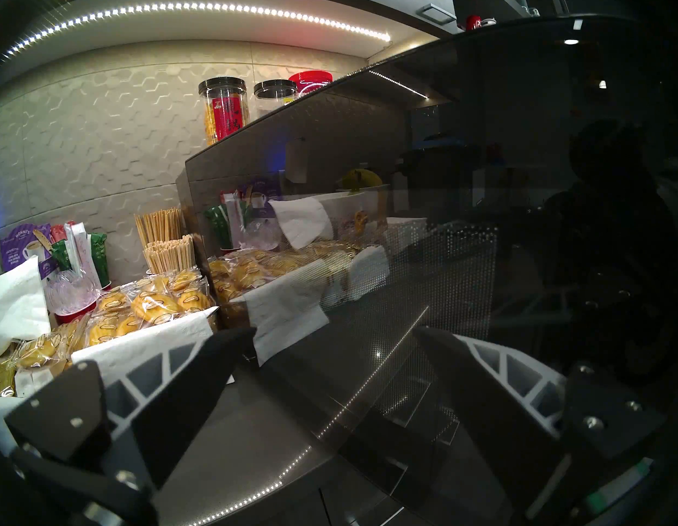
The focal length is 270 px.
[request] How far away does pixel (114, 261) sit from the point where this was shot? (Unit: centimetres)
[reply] 56.0 cm
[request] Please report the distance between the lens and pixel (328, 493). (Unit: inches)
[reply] 10.1 in
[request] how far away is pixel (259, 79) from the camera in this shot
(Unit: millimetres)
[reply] 672 mm
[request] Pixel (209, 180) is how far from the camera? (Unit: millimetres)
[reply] 276 mm
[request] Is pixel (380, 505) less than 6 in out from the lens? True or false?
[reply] false
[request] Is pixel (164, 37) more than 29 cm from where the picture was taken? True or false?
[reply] true
